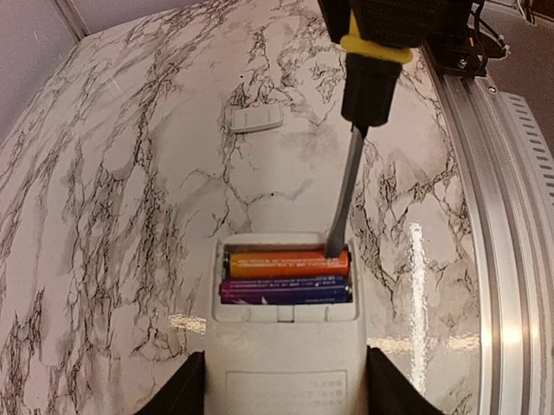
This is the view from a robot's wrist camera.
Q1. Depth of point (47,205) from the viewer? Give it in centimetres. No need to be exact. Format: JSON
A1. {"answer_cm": 27}

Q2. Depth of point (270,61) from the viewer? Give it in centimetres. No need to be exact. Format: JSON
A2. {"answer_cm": 32}

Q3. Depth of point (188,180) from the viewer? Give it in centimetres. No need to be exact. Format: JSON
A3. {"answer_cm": 25}

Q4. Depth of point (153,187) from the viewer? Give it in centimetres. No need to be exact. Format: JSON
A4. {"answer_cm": 25}

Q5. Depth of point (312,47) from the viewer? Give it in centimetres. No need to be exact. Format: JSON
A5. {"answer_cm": 32}

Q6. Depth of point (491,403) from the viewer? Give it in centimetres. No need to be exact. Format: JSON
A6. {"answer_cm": 14}

